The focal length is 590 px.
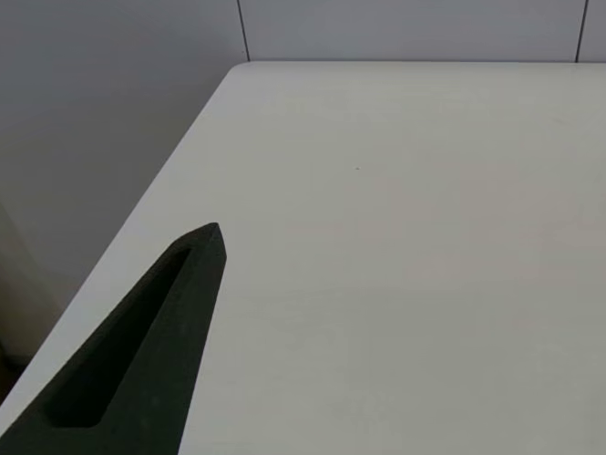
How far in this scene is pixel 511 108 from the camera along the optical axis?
23.55 inches

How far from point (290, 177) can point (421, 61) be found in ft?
0.929

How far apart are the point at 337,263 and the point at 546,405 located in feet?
0.590

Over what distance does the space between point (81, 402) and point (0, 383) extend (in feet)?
4.413

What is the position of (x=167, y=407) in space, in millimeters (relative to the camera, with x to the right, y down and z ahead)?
(-21, 28, 94)

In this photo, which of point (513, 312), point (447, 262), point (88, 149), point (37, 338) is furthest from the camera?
point (37, 338)

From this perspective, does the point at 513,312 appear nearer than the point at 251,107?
Yes

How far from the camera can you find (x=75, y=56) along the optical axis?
78.4cm

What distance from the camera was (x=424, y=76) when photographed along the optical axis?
2.217ft

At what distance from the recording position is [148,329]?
0.099 meters

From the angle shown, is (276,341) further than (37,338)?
No

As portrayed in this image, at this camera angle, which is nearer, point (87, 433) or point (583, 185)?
point (87, 433)

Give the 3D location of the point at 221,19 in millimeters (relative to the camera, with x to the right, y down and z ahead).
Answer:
(-89, -239, 723)

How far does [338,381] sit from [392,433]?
4.8 cm

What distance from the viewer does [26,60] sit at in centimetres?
80.0

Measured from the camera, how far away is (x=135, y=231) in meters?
0.488

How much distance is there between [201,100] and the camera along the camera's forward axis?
79.2cm

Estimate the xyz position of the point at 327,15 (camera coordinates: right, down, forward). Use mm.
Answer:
(31, -243, 699)

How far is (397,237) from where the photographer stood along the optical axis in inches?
17.57

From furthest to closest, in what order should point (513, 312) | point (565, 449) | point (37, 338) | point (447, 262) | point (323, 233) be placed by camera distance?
point (37, 338) > point (323, 233) > point (447, 262) > point (513, 312) > point (565, 449)

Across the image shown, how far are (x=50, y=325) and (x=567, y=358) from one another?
42.86 inches

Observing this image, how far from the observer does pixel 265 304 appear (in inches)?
15.94

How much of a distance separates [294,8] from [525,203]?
1.250ft
